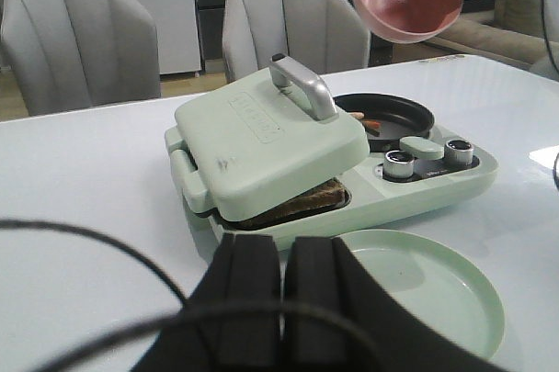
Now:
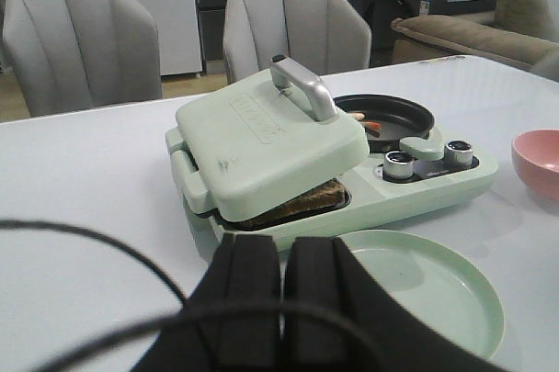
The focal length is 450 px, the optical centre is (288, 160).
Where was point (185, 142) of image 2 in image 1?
[184, 142]
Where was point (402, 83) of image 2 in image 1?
[401, 82]
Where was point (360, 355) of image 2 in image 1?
on the gripper
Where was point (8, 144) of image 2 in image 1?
[7, 143]
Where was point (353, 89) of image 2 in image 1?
[353, 88]
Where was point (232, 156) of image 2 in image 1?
[231, 155]
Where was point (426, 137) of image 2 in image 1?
[426, 136]
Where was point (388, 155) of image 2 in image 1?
[388, 154]
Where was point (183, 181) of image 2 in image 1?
[182, 180]
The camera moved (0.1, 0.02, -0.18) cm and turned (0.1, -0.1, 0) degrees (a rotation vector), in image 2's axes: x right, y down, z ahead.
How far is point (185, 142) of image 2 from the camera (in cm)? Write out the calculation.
Same point in image 1: (184, 142)
Lens distortion: small
Without the rotation = (184, 142) rotated by (-0.1, 0.1, 0) degrees = (185, 143)
Shift in y = 143 - 142 = 1 px, too small to triangulate
Estimated depth ≈ 54.3 cm
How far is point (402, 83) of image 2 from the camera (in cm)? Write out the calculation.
Same point in image 1: (401, 82)
Lens distortion: small
Without the rotation = (401, 82) rotated by (-0.1, 0.1, 0) degrees = (402, 83)
Shift in x = 402 - 402 = 0 px, too small to triangulate
Estimated depth ≈ 98.6 cm
